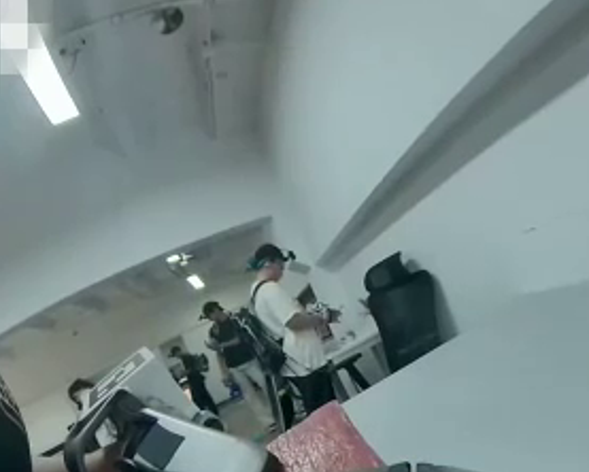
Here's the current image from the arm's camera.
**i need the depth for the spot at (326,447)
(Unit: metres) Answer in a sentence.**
It's roughly 0.12 meters from the lens.

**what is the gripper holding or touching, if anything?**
it's not clear if it's holding anything, though there's a shiny pinkish-red thing at the bottom of the view.

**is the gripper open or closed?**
can't tell from this view

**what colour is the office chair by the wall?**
the office chair is black.

